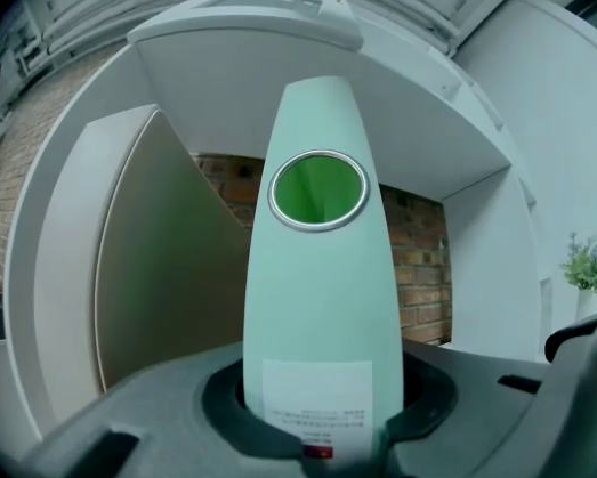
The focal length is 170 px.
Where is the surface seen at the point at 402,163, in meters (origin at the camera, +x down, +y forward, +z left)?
(-0.164, 0.311, -0.216)

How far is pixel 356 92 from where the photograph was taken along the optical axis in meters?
0.19

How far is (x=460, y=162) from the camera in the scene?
255 millimetres

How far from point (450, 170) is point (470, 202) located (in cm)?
11.9

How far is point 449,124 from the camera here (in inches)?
7.45

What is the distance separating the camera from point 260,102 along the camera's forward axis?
0.730 feet

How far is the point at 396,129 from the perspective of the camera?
0.23m

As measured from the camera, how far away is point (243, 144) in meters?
0.31

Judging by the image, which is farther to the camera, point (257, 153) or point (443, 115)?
point (257, 153)

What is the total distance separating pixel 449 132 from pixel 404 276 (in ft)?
1.19

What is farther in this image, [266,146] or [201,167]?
[201,167]

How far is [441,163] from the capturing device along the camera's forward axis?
0.28 m

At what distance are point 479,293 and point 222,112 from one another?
0.64m

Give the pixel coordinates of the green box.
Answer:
[319,294]

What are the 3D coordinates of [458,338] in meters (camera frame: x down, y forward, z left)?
(0.256, 0.289, -0.401)

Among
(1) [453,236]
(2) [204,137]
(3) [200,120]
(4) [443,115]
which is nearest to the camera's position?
(4) [443,115]

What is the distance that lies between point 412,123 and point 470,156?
16.7 centimetres

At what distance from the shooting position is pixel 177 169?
0.08 meters
